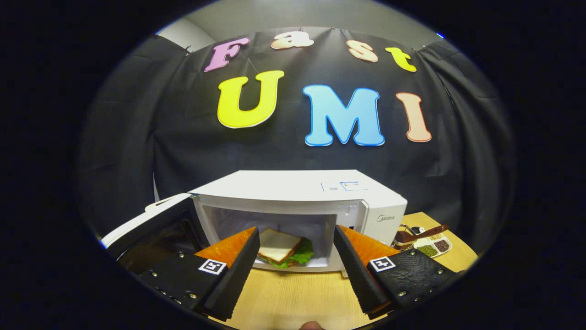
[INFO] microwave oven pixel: x=293, y=201
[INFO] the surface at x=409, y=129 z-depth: 511 mm
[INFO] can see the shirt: N
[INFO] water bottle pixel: Water bottle not found
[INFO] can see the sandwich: Y
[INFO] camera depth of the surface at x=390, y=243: 203 mm
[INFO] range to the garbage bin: No garbage bin visible
